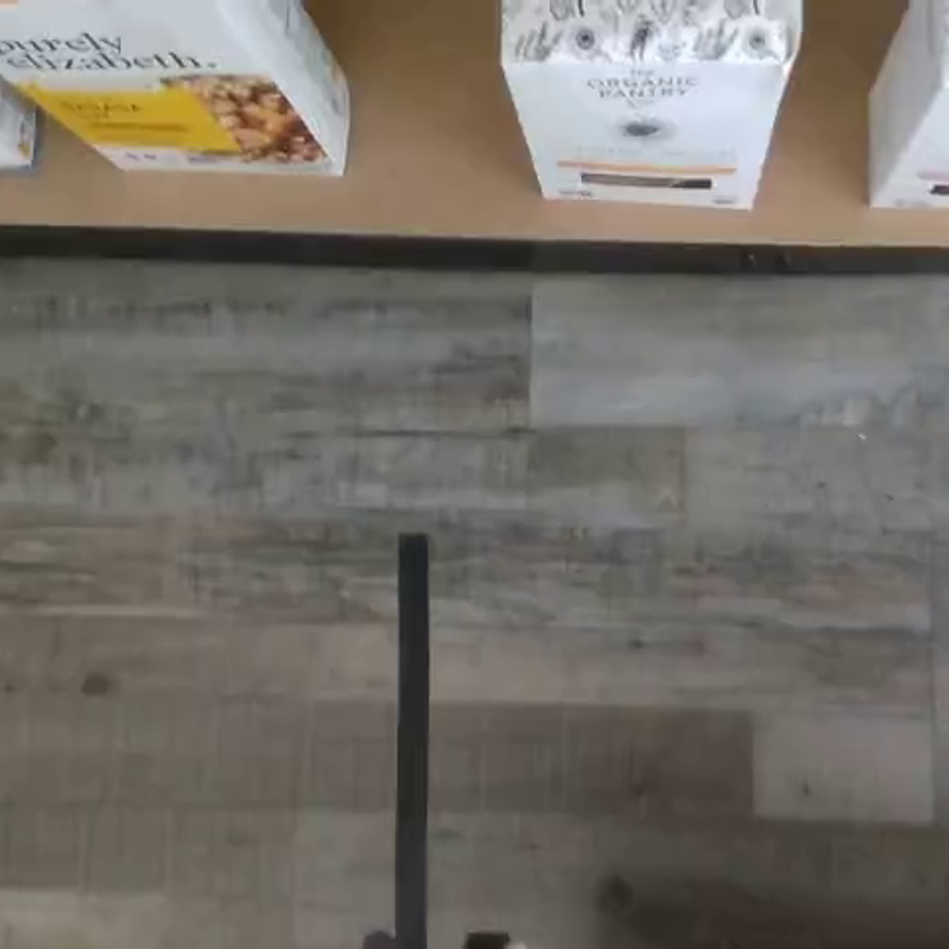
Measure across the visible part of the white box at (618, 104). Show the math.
True size ~ 11.7 cm
Edge pixels: (517, 104), (777, 104)
Size in pixels = 777 - 517 = 260 px
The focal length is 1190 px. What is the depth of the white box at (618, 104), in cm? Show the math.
Depth = focal length * true size / size in pixels = 1190 * 11.7 / 260 = 53.5 cm
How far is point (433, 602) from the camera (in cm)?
73.8
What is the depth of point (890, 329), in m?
0.738
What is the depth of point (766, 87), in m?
0.518
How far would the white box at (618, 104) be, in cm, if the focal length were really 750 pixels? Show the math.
Depth = focal length * true size / size in pixels = 750 * 11.7 / 260 = 33.8 cm
